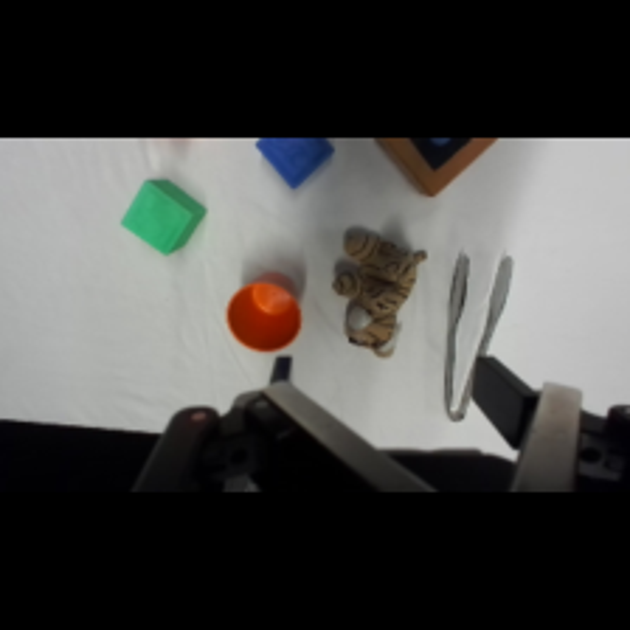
Question: Is a rightward sweep from the image centre the one that risks meeting the green cube near column 164, row 215?
Answer: No.

Question: Is more or less of the green cube near column 164, row 215 found on the photo's left half than on its right half?
Answer: More.

Question: With the camera looking straight north, which compass direction, west or east, leads from the orange cup toward the striped brown toy?
Answer: East.

Question: In a horizontally flipped copy of this photo, which side would the orange cup be on compared with the striped brown toy, left or right?
Answer: Right.

